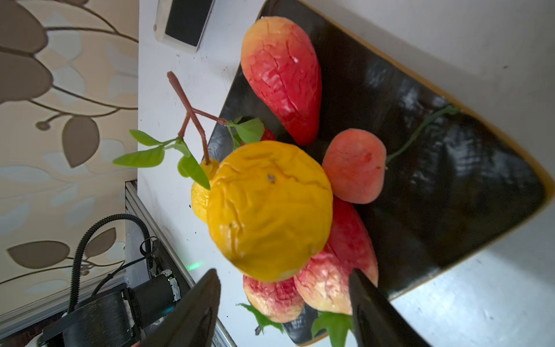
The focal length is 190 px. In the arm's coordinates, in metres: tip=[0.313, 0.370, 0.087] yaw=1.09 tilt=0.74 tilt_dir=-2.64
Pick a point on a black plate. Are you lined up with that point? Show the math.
Black plate: pixel (435, 186)
Going straight down, the gripper lands at: (281, 279)
Gap right in the image ≈ 0.058 m
Gap up in the image ≈ 0.040 m
Image right, in the arm's axes = (cos(yaw), sin(yaw)) = (cos(1.09), sin(1.09)) = (0.462, 0.887)
Image up, in the arm's axes = (-sin(yaw), cos(yaw)) = (-0.887, 0.462)
Move = gap right × image right + gap up × image up = 0.058 × (0.462, 0.887) + 0.040 × (-0.887, 0.462) = (-0.009, 0.070) m
Target = tip + move = (0.313, 0.370) + (-0.009, 0.070) = (0.304, 0.440) m
Distance to move = √((-0.009)² + 0.070²) = 0.071 m
Lined up (within 0.02 m)? 0.071 ≥ 0.02, so no
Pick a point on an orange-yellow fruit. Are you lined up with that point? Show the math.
Orange-yellow fruit: pixel (270, 210)
Going straight down, the gripper lands at: (281, 279)
Gap right in the image ≈ 0.001 m
Gap up in the image ≈ 0.034 m
Image right, in the arm's axes = (cos(yaw), sin(yaw)) = (cos(1.09), sin(1.09)) = (0.462, 0.887)
Image up, in the arm's axes = (-sin(yaw), cos(yaw)) = (-0.887, 0.462)
Move = gap right × image right + gap up × image up = 0.001 × (0.462, 0.887) + 0.034 × (-0.887, 0.462) = (-0.030, 0.017) m
Target = tip + move = (0.313, 0.370) + (-0.030, 0.017) = (0.283, 0.387) m
Distance to move = √((-0.030)² + 0.017²) = 0.034 m
Lined up (within 0.02 m)? 0.034 ≥ 0.02, so no
